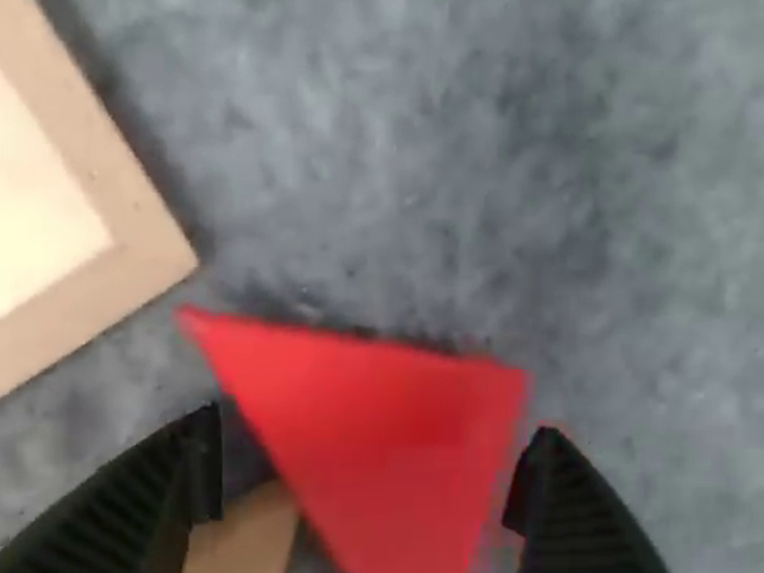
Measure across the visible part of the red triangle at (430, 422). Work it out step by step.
True span ≈ 4.6 cm
Opposite edges: (302, 506), (510, 370)
Span in the image = √((510 - 302)² + (506 - 370)²) = 249 px
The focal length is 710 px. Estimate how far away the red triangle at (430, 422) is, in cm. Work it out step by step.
Depth = focal length · true span / span in the image = 710 · 4.6 / 249 = 13.1 cm
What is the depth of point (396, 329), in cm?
13.4
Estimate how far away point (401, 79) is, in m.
0.126
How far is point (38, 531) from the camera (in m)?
0.093
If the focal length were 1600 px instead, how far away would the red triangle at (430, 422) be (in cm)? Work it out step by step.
Depth = focal length · true span / span in the image = 1600 · 4.6 / 249 = 29.6 cm
